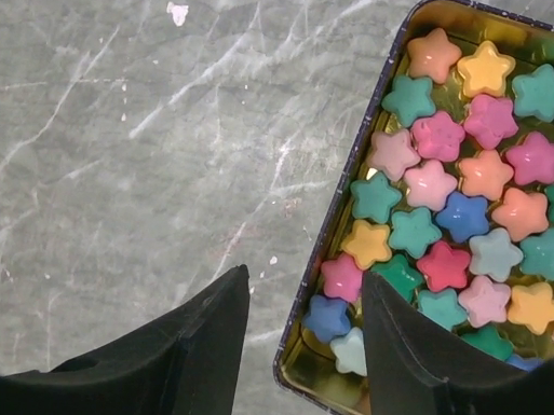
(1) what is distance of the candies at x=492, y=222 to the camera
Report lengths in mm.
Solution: 206
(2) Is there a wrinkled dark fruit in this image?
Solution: nope
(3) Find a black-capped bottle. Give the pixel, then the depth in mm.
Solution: not in frame
